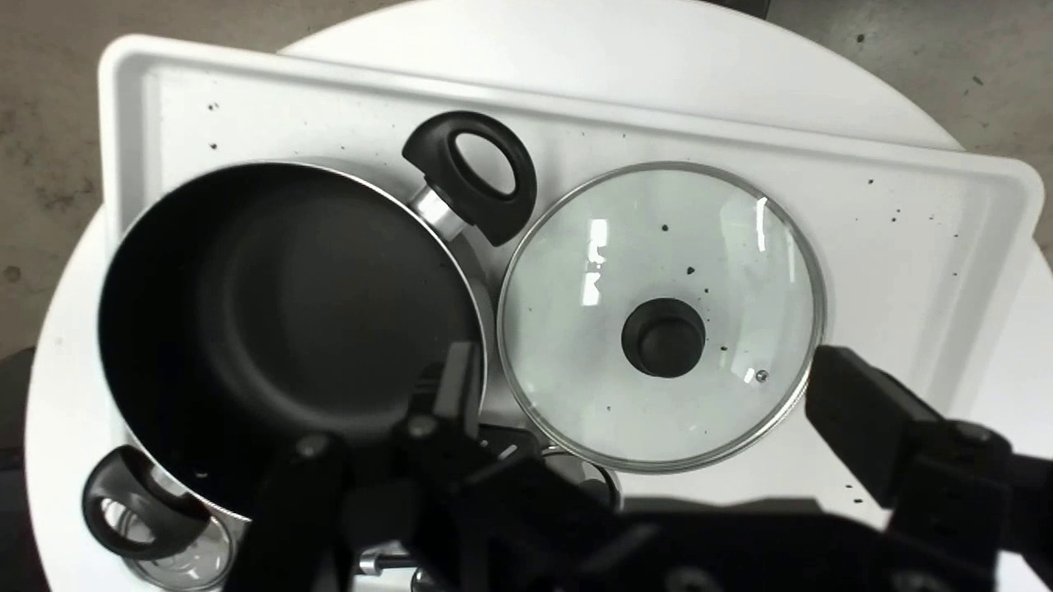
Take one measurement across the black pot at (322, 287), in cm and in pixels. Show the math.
True size ≈ 32.8 cm
Edge pixels: (115, 402), (536, 192)
Size in pixels = √((536 - 115)² + (402 - 192)²) = 470 px
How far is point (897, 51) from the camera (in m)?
1.202
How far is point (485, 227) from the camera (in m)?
0.388
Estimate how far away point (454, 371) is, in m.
0.138
